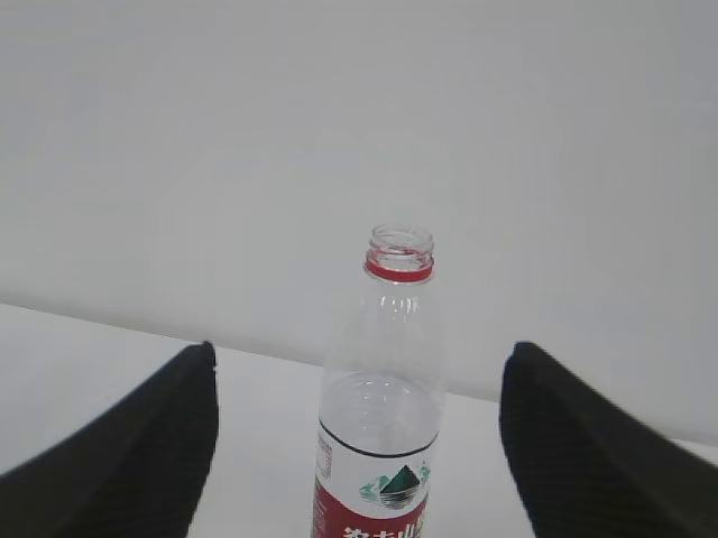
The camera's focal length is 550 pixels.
The camera is separated from pixel (x=325, y=104) by 0.448 m.
Pixel (x=531, y=86) is at a depth of 0.413 m.
A string stretched from pixel (x=531, y=86) to pixel (x=531, y=244) would measure 0.128 m.
Pixel (x=458, y=212) lies at roughly 0.462 m from the camera.
